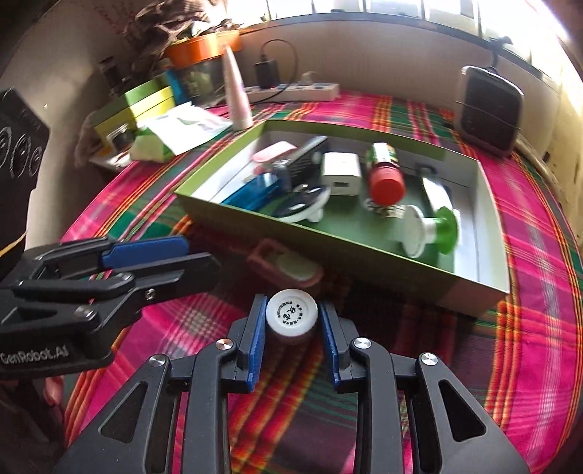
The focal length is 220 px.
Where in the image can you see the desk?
(528, 328)

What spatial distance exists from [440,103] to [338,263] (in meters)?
0.52

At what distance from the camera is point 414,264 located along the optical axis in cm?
9.9

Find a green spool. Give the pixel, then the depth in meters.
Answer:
(433, 229), 0.121 meters

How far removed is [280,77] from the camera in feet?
1.70

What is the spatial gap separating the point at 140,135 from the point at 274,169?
0.25 meters

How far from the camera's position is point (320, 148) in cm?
19.9

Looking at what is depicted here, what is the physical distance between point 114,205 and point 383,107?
481 mm

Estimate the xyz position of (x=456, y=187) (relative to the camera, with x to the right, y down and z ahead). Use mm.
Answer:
(168, -58, 176)

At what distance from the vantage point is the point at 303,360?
110 mm

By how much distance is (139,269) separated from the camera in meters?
0.08

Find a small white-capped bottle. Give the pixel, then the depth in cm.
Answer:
(291, 313), 10.9 cm

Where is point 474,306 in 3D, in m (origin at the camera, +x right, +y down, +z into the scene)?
(0.109, 0.036, 0.096)

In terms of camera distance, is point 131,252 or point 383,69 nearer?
point 131,252

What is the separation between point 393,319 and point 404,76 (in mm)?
542

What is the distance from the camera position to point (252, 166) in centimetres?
23.2

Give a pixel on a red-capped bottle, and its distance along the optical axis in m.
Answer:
(384, 175), 0.152 m

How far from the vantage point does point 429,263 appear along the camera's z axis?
0.439 feet

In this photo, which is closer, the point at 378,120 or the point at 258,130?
the point at 258,130

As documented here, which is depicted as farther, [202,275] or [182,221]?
[182,221]

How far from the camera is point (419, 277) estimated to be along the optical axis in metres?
0.10
